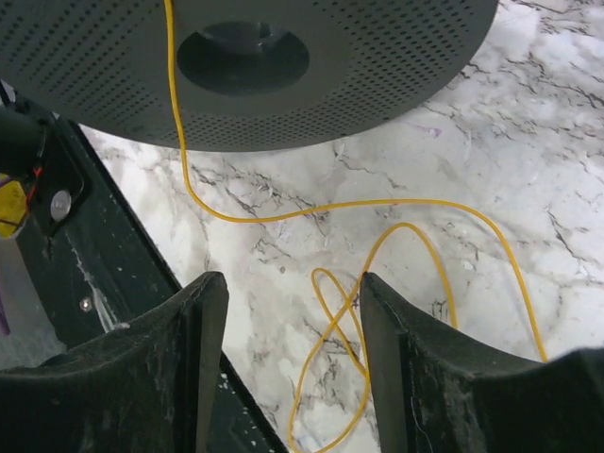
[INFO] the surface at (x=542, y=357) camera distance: 18.9 cm.
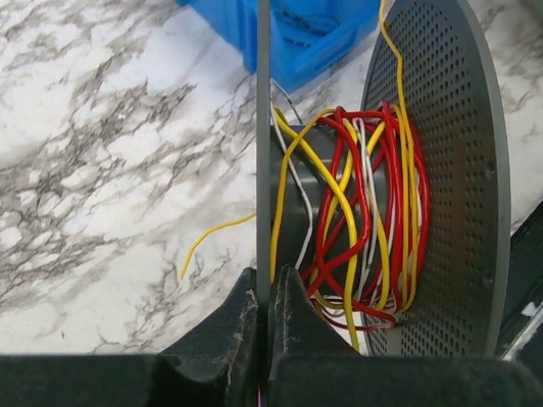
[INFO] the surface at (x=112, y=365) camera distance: 3.3 cm.
